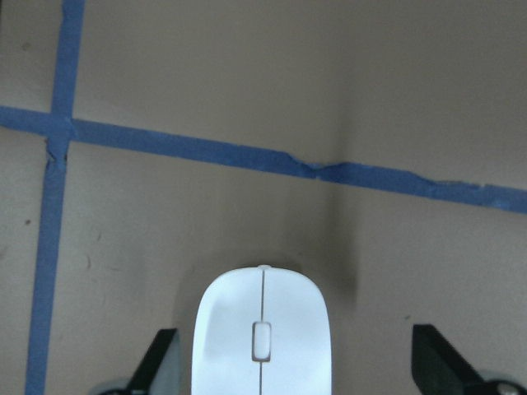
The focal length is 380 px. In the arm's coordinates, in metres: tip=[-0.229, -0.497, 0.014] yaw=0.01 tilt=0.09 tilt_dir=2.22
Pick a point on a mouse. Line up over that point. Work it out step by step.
Mouse: at (260, 337)
Where the gripper would land: (293, 335)
Offset right in the picture ≈ -0.014 m
Offset up in the picture ≈ 0.001 m
Picture right, in the arm's axes = (cos(yaw), sin(yaw)) = (cos(0.01), sin(0.01)) = (1.000, 0.010)
Picture up, in the arm's axes = (-sin(yaw), cos(yaw)) = (-0.010, 1.000)
Move = offset right · picture right + offset up · picture up = -0.014 · (1.000, 0.010) + 0.001 · (-0.010, 1.000) = (-0.014, 0.001) m
Goal = tip + move = (-0.229, -0.497) + (-0.014, 0.001) = (-0.243, -0.496) m
Distance to move = √((-0.014)² + 0.001²) = 0.014 m
Already lined up (within 0.02 m)? 0.014 < 0.02, so yes
